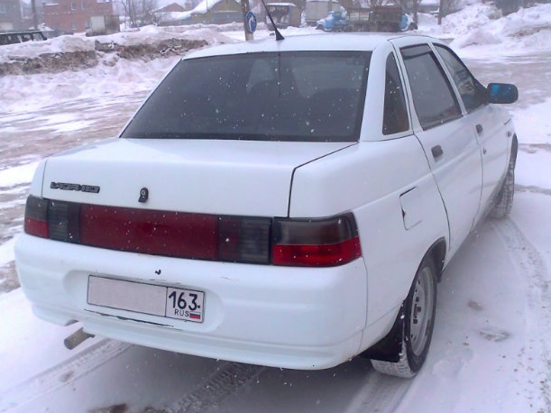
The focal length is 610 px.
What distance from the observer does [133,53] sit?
2011 cm

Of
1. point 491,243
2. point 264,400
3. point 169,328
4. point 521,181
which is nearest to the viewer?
point 169,328

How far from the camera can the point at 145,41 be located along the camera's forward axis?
20.9 m

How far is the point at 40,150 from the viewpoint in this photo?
9.00 m

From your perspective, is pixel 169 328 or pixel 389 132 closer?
pixel 169 328

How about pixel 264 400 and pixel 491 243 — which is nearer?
pixel 264 400

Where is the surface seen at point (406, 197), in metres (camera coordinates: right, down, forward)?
(0.57, -0.04, 2.68)

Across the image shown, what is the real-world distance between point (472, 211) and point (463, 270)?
678 millimetres

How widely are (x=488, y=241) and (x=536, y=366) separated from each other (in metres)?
1.89

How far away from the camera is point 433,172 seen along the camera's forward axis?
302 cm

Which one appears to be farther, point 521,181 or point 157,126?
point 521,181

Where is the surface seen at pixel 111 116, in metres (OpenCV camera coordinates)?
(-3.30, -1.80, 12.08)

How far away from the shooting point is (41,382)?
9.95ft

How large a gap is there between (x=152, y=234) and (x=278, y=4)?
188ft

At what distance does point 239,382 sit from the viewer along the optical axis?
3017 millimetres

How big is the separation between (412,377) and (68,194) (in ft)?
6.01

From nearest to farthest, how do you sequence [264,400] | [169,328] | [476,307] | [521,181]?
[169,328] < [264,400] < [476,307] < [521,181]

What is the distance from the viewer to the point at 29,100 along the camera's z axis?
1577 cm

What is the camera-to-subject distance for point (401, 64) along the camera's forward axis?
3.31 m

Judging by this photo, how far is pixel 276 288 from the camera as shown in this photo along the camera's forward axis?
2.24 m

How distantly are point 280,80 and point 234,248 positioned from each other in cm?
126

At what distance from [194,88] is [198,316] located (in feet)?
5.02

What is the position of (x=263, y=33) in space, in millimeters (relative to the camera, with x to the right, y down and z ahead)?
(-891, -12856, 45466)
